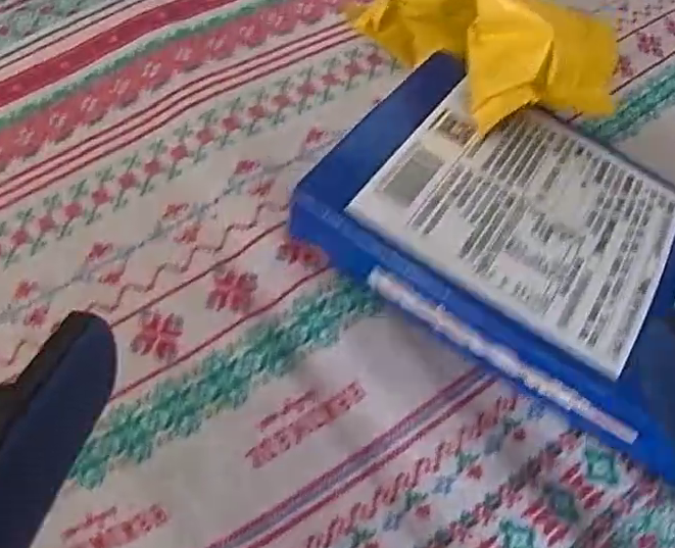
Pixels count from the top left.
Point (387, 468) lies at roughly 18.1 cm from the camera.
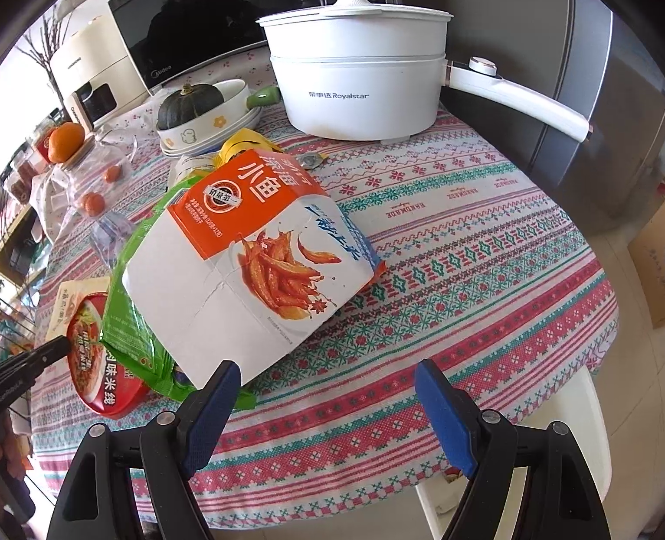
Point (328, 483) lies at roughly 13.2 cm from the camera.
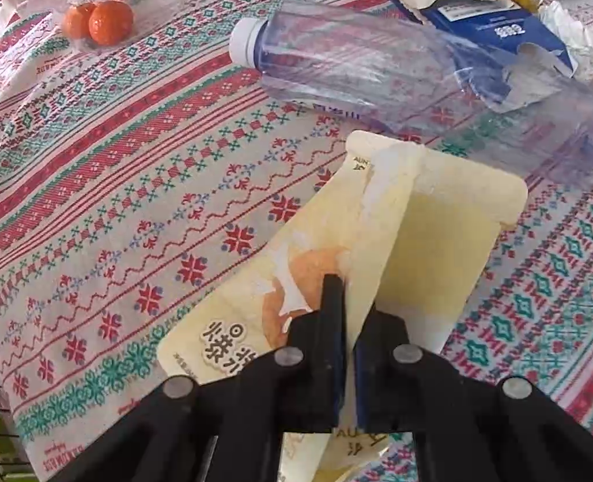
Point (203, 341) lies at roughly 11.8 cm from the camera.
